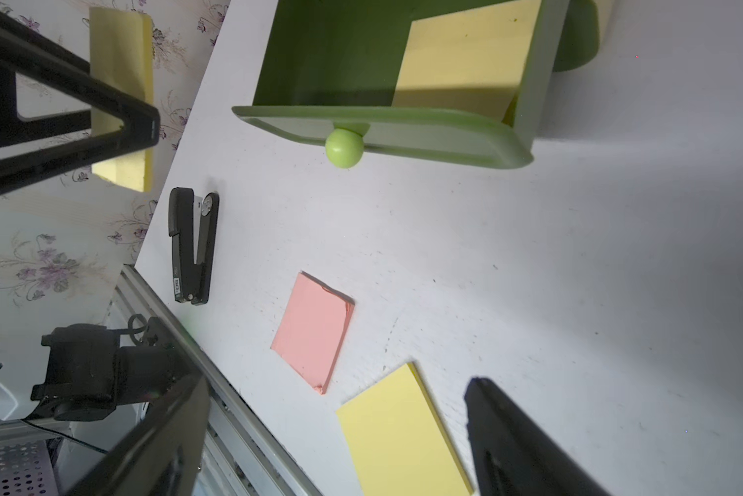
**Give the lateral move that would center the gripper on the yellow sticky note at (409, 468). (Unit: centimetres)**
5.5 to the right

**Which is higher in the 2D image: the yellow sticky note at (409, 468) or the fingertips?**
the fingertips

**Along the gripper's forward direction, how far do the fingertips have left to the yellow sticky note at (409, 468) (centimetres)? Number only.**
6.6

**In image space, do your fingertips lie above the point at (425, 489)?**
yes

